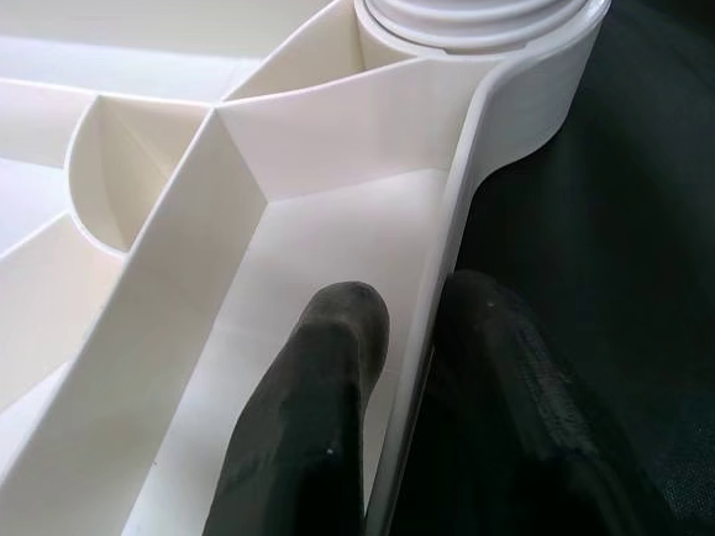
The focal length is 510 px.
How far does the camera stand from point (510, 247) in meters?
0.121

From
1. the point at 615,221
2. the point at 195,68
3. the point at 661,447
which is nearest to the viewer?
the point at 661,447

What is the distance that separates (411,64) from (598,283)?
63mm

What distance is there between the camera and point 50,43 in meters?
0.212

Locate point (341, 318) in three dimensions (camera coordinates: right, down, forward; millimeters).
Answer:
(-2, 7, 75)

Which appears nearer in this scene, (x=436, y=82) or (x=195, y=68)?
(x=436, y=82)

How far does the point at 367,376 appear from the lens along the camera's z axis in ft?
0.259

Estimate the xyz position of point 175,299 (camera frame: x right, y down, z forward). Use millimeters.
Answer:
(-44, 8, 122)

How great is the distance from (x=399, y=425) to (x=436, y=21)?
3.06 inches

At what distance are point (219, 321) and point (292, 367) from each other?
0.076 metres

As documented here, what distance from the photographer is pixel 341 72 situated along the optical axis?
142 mm

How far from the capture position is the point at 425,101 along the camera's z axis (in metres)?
0.118

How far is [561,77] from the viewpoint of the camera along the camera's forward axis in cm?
10.6

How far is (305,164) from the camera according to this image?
0.142 m

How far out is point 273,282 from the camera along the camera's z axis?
138mm

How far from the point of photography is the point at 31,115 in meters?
0.157

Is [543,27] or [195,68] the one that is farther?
[195,68]

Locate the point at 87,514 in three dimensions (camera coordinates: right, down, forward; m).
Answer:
(-0.056, 0.051, 0.103)

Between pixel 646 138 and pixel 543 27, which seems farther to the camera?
pixel 646 138

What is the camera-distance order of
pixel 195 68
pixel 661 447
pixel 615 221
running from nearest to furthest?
pixel 661 447
pixel 615 221
pixel 195 68

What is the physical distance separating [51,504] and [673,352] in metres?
0.125

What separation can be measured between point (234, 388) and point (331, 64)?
9.2 cm
